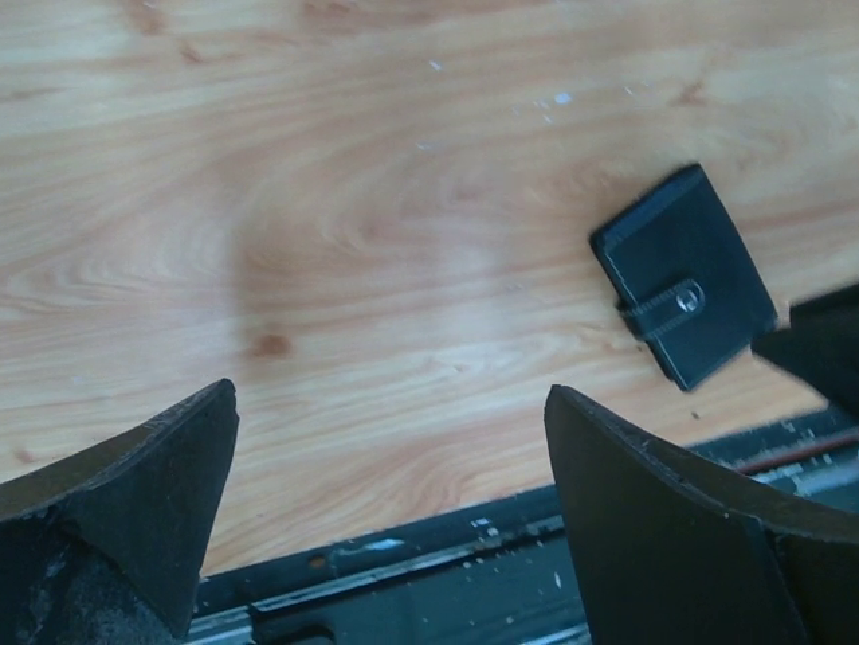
| the black leather card holder located at column 695, row 303 z distance from camera (centimetres) | 31 |
| the black leather card holder located at column 695, row 303 - width (centimetres) | 8 |
